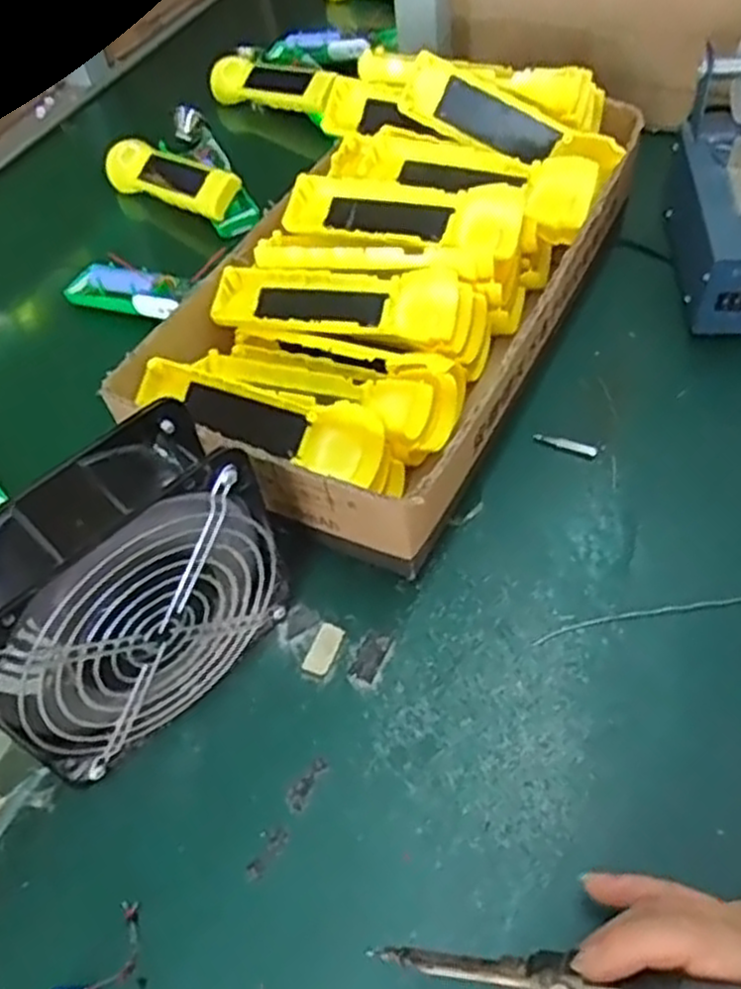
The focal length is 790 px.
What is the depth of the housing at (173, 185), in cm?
74.7
